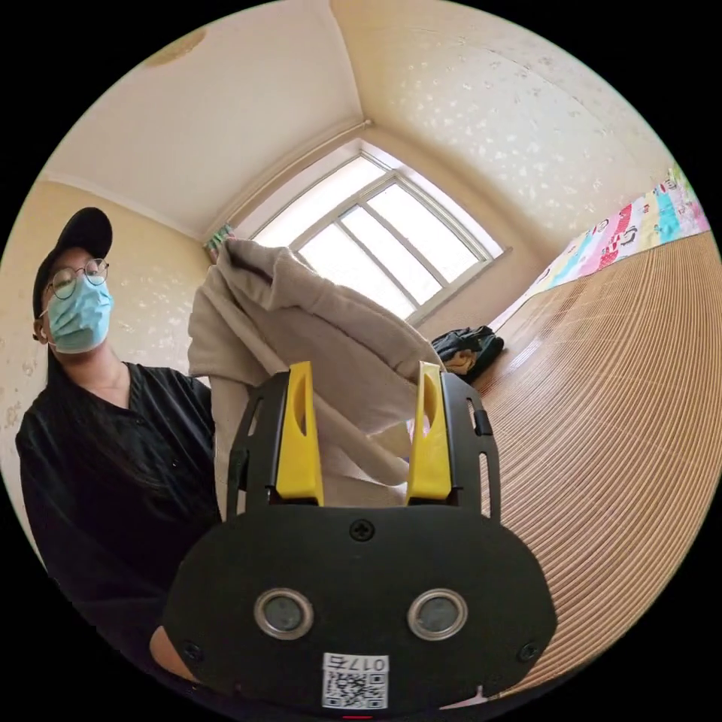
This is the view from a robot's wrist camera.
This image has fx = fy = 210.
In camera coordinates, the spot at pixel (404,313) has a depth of 1.72 m.
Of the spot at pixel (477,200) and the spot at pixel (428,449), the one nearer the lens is the spot at pixel (428,449).
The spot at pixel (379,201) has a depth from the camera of 1.72 m.
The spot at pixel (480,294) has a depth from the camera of 1.47 m.
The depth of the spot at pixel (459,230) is 1.53 m.
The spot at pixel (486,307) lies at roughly 1.45 m from the camera.
